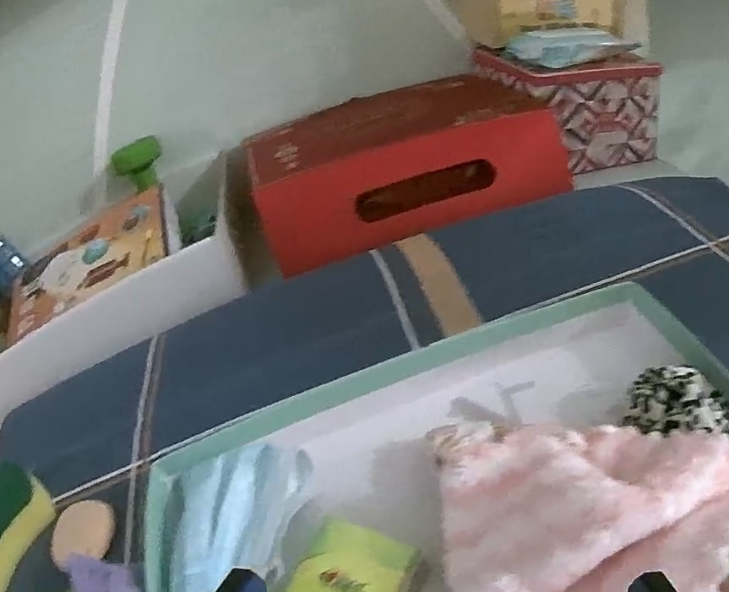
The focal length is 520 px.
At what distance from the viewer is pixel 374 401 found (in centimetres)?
27.9

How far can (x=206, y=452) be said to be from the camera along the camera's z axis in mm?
266

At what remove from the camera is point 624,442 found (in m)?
0.181

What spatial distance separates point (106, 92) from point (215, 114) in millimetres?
166

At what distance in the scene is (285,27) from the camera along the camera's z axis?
2.147 feet

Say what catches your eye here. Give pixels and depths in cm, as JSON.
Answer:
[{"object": "pink fluffy cloth", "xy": [568, 555], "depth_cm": 14.0}, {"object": "red box", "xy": [399, 175], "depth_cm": 52.5}, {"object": "white bin", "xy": [95, 335], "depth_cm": 46.3}, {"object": "mint-rimmed tray", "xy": [399, 361], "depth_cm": 26.9}]

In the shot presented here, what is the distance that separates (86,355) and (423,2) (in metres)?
0.624

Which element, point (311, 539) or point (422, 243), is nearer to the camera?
point (311, 539)

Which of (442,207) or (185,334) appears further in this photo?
(442,207)

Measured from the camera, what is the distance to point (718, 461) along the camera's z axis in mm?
143

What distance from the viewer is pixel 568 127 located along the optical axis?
603 millimetres

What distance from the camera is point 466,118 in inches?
21.36

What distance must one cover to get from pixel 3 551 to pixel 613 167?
0.776 metres

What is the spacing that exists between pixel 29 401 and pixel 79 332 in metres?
0.085

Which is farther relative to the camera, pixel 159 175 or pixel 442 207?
pixel 159 175

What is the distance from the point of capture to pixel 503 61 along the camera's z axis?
2.041 ft

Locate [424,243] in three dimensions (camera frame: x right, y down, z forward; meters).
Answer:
(0.048, -0.044, 0.429)

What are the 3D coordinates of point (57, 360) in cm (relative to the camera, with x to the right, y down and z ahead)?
(-31.3, 4.3, 46.0)
